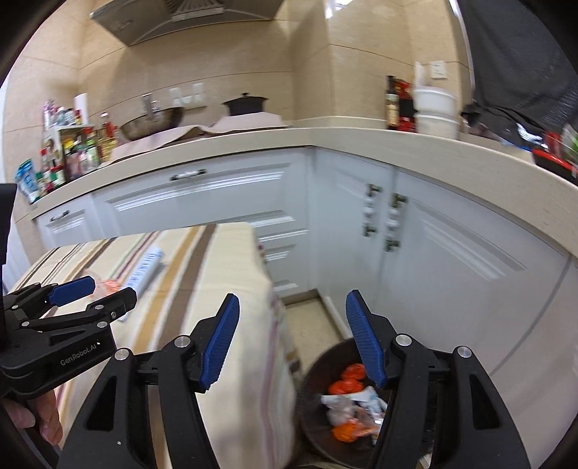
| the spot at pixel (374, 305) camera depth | 53.3 centimetres. |
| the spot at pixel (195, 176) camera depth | 63.8 centimetres. |
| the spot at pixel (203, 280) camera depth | 28.3 centimetres. |
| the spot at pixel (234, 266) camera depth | 31.1 centimetres. |
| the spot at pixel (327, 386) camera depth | 37.5 centimetres. |
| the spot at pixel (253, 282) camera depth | 28.2 centimetres. |
